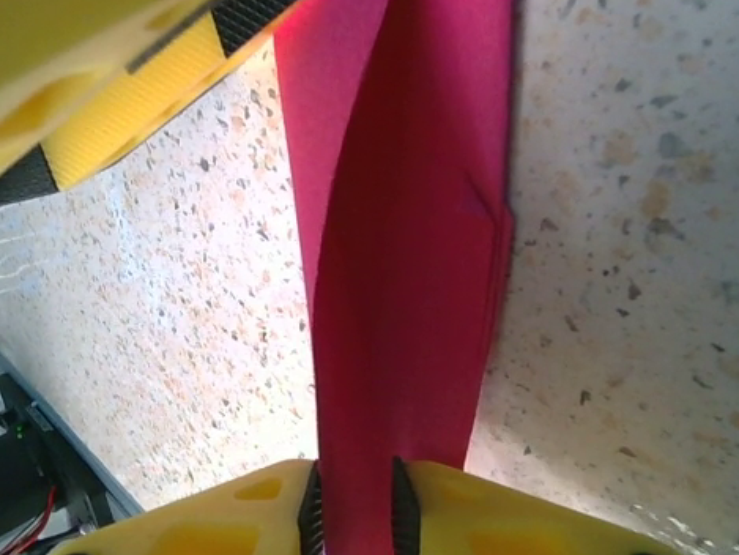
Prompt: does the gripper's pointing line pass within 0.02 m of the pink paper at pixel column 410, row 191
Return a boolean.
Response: False

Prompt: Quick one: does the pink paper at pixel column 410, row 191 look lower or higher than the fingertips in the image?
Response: Higher

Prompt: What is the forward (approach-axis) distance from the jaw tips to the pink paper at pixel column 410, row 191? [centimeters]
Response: 2.0 cm

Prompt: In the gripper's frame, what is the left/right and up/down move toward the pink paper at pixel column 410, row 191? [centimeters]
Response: 0.8 cm right / 4.0 cm up

